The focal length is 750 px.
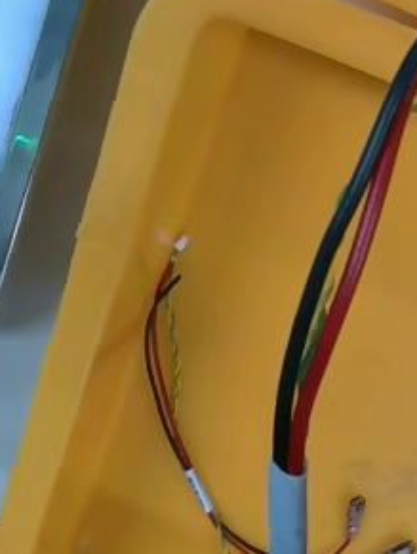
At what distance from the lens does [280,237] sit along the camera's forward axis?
283mm

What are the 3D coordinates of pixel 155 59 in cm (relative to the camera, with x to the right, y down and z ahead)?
(-1.4, -5.9, 20.2)

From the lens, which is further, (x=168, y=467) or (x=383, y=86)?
(x=168, y=467)

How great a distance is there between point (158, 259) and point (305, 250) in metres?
0.055

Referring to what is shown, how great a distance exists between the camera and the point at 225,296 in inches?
11.74

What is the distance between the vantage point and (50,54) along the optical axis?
0.244 meters

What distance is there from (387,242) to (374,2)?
10.6 cm

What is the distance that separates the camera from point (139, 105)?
0.682 feet

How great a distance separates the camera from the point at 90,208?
224 millimetres

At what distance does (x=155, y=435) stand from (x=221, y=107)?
146mm

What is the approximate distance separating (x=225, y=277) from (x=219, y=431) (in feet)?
0.231

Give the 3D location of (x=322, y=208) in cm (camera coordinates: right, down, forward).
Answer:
(4.2, -2.6, 27.5)

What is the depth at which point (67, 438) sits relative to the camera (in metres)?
0.262

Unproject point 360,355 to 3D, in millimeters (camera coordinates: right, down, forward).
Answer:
(60, 31, 295)

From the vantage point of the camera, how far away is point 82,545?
367 mm

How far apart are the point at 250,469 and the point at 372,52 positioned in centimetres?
19.9

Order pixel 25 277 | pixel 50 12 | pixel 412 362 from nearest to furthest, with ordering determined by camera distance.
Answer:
pixel 50 12
pixel 412 362
pixel 25 277

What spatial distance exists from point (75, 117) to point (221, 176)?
6.0 centimetres

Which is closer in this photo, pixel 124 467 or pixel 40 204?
pixel 40 204

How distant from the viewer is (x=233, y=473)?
13.00 inches

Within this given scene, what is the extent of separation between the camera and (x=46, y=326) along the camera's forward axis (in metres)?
0.328

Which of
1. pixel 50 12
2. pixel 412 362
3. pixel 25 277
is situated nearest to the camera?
pixel 50 12
